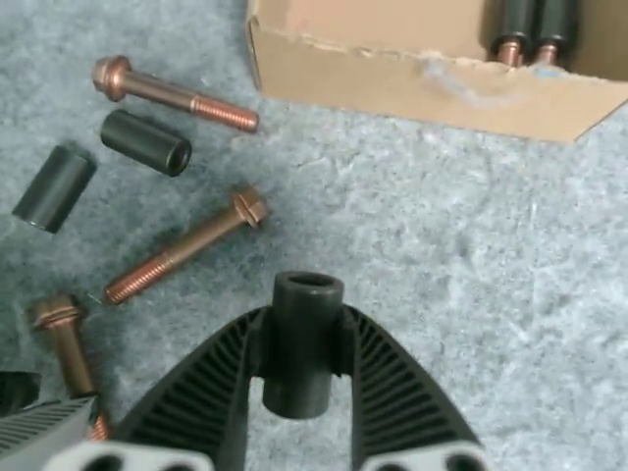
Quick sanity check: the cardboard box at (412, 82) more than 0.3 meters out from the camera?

no

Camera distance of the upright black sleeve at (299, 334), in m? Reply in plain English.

From where the picture was taken, the upright black sleeve at (299, 334) is about 0.121 meters away.

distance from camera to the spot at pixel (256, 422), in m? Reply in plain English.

Measured from the camera, the spot at pixel (256, 422) is 0.179 meters away.

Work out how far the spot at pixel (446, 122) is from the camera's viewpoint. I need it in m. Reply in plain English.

The distance from the camera to the spot at pixel (446, 122) is 0.212 meters.

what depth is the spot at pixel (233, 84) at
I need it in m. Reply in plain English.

In this image, the depth of the spot at pixel (233, 84) is roughly 0.214 meters.

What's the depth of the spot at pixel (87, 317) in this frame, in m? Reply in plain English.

The camera sees the spot at pixel (87, 317) at a depth of 0.186 meters.

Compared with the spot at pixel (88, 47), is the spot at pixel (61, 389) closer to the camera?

yes

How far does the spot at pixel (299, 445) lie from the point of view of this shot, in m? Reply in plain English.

The spot at pixel (299, 445) is at a depth of 0.178 meters.

